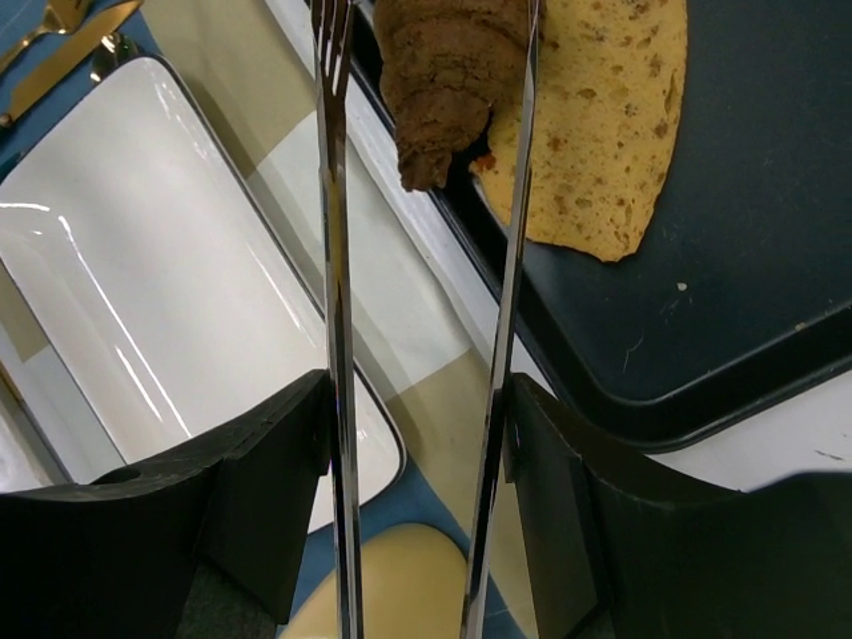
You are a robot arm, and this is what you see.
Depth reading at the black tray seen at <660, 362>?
About 24.1cm.

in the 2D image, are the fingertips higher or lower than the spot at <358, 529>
The fingertips are higher in the 2D image.

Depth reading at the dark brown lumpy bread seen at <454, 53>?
About 18.5cm.

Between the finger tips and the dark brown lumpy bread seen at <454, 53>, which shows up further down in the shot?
The finger tips are further down in the shot.

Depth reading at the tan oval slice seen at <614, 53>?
About 20.6cm.

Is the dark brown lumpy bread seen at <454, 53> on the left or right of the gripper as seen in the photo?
Right for the dark brown lumpy bread seen at <454, 53>.

